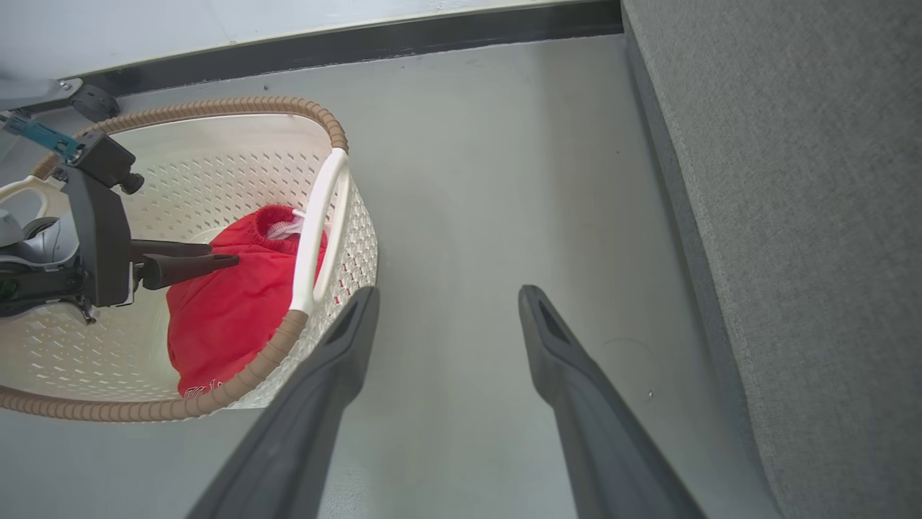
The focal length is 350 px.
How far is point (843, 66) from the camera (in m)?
0.12
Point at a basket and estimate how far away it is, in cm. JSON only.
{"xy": [235, 156], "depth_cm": 31.6}
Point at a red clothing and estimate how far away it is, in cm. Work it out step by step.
Position in the image: (228, 305)
Edges: (172, 365), (290, 236)
Size in pixels = √((290 − 172)² + (365 − 236)²) = 175 px
Physical size ≈ 15.6 cm
Depth = focal length × physical size ÷ size in pixels = 350 × 15.6 ÷ 175 = 31.2 cm
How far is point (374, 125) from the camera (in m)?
0.45
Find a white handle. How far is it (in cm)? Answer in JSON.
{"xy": [334, 179], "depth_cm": 21.1}
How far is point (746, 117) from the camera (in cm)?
16.7
